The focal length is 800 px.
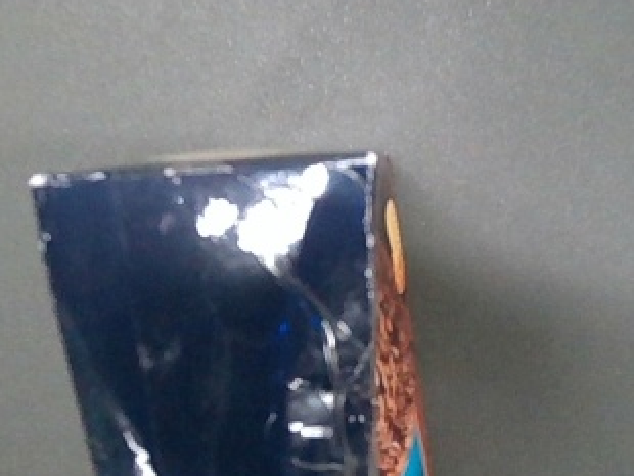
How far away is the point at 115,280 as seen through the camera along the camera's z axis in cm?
11.6

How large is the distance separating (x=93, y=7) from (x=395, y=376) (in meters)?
0.121

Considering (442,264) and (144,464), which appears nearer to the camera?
(144,464)

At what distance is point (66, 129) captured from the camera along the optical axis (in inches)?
8.00

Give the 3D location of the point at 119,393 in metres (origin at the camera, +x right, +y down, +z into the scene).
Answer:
(-0.029, 0.023, 0.118)

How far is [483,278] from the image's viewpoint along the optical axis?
0.200m

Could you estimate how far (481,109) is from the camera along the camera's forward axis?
195mm

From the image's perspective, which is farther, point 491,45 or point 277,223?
point 491,45

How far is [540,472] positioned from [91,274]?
0.456ft

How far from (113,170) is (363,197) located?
0.036 m

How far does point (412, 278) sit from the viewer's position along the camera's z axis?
0.659 feet

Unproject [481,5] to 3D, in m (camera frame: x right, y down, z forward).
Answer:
(0.039, -0.055, 0.192)

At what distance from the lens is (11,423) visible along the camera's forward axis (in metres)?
0.213

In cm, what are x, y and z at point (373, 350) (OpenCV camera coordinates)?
(0.8, 1.6, 11.4)

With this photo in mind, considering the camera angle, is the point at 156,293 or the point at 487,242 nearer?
the point at 156,293

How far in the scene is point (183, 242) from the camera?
0.114 meters

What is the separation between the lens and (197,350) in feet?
0.379

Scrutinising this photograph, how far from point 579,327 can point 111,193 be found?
13.1 cm

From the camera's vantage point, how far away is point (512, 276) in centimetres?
19.9

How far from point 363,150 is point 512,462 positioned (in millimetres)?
91

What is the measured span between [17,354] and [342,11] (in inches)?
4.78
